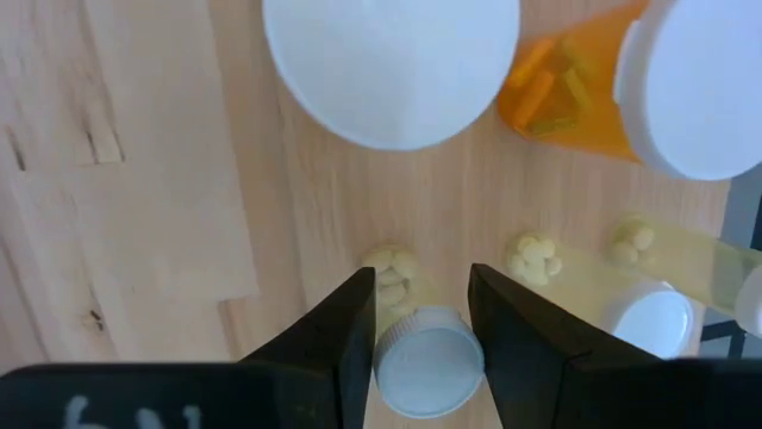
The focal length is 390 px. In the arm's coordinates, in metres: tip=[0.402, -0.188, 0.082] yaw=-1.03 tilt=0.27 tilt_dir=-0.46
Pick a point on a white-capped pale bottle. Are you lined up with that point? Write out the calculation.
White-capped pale bottle: at (429, 360)
Spot straight below the gripper: (423, 282)
Error right in the picture ~ -0.004 m
Error up in the picture ~ -0.011 m
Picture right, in the arm's axes = (cos(yaw), sin(yaw)) = (cos(-1.03), sin(-1.03)) = (0.515, -0.857)
Picture up, in the arm's axes = (-sin(yaw), cos(yaw)) = (0.857, 0.515)
Move = error right * picture right + error up * picture up = -0.004 * (0.515, -0.857) + (-0.011) * (0.857, 0.515) = (-0.011, -0.002) m
Target = tip + move = (0.402, -0.188) + (-0.011, -0.002) = (0.391, -0.190) m
Distance to move = sqrt((-0.011)**2 + (-0.002)**2) = 0.011 m
Lined up (within 0.02 m)? 0.011 < 0.02, so yes
